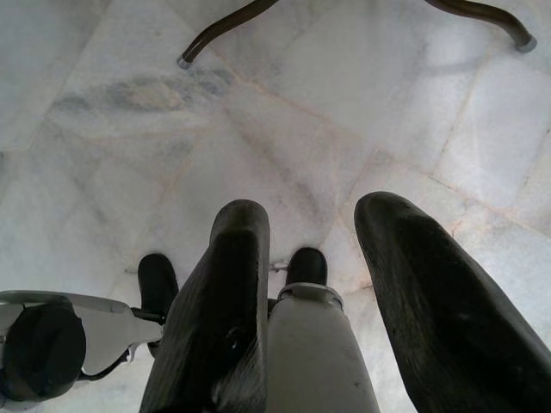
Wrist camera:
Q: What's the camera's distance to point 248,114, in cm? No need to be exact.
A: 67 centimeters.
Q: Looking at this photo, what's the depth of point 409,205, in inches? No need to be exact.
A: 3 inches.
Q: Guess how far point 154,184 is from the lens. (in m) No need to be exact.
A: 0.68 meters.
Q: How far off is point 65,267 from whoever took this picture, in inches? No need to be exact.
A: 27 inches.
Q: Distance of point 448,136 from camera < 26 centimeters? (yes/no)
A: No.
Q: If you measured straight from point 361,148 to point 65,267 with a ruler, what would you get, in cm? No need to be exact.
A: 62 centimeters.
